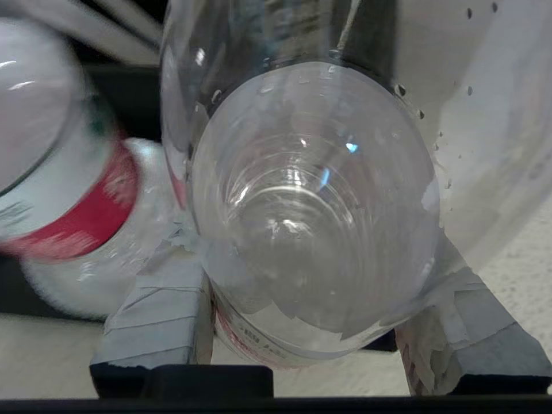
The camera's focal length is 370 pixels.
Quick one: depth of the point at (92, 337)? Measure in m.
around 0.210m
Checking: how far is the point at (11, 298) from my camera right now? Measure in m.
around 0.207m
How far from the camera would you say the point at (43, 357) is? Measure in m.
around 0.205m
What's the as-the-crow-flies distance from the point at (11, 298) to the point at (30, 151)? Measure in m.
around 0.150m
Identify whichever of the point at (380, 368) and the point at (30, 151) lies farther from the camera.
the point at (380, 368)
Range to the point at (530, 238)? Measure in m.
around 0.232m
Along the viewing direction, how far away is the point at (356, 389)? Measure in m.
around 0.206m
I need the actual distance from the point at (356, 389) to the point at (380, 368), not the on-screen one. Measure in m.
around 0.018m
